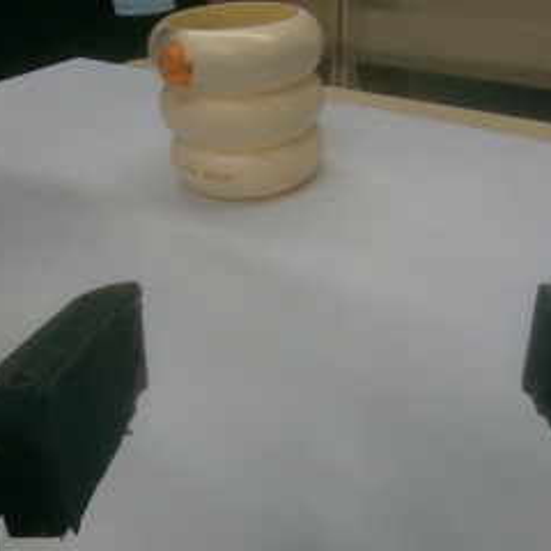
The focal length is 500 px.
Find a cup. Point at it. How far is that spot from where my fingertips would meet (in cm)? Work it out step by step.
Where the fingertips would meet: pixel (328, 303), depth ≈ 11.2 cm
Cup: pixel (239, 104), depth ≈ 27.7 cm
Ahead = object depth − fingertip depth = 27.7 − 11.2 = 16.5 cm
Right of the fingertips ≈ -3.6 cm
Down from the fingertips ≈ -10.1 cm
Total distance = √(ahead² + right² + down²) = √(16.5² + (-3.6)² + (-10.1)²) = 19.7 cm
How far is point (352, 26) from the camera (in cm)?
171.2
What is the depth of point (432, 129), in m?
0.394
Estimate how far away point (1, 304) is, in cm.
24.6
